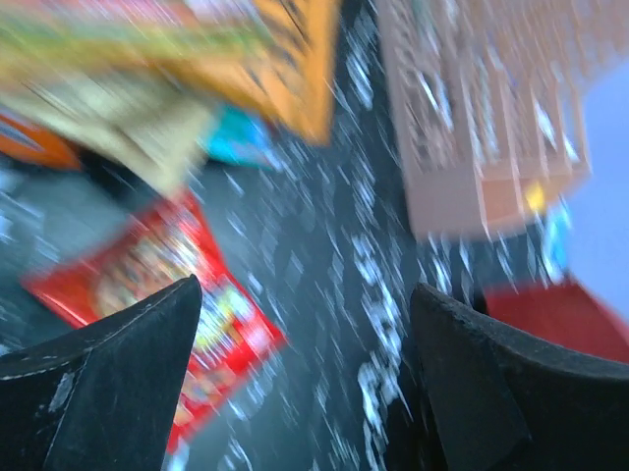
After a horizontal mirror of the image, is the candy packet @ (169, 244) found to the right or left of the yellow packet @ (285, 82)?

right

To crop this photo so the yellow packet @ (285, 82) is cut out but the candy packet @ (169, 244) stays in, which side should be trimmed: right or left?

right

